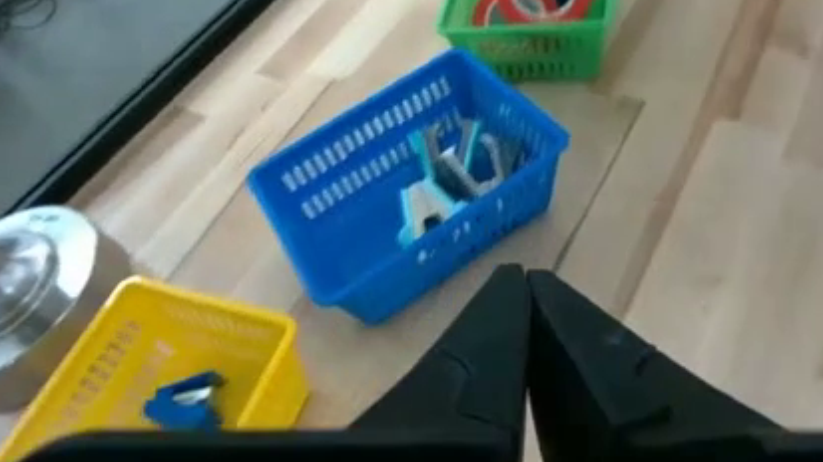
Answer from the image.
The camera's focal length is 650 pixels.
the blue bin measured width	152 mm
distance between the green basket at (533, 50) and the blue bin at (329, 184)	158 mm
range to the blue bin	401 mm
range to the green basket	427 mm
